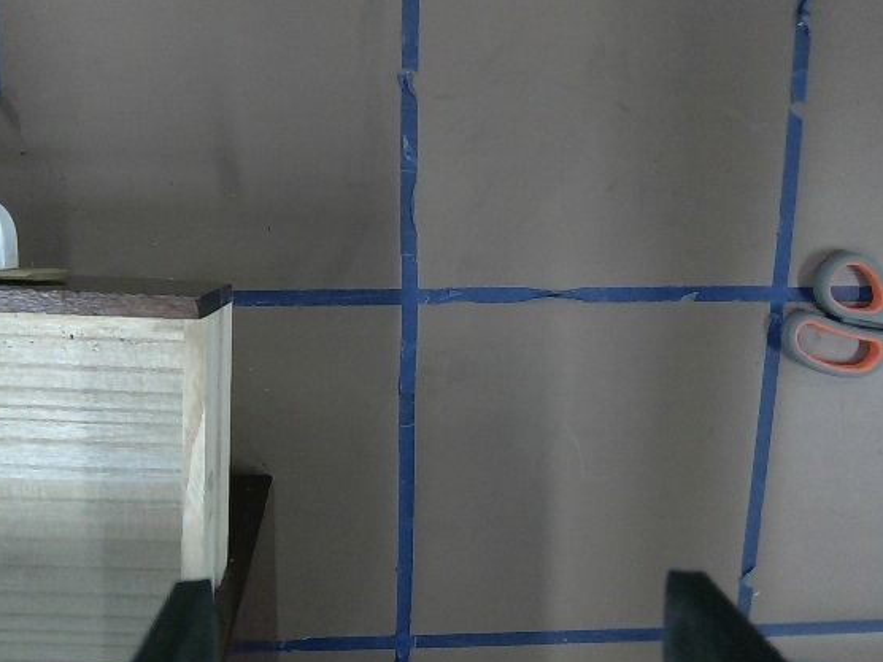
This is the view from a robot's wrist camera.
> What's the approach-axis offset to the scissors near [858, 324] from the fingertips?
~32.4 cm
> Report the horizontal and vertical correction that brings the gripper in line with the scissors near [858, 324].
right: 29.8 cm, up: 2.3 cm
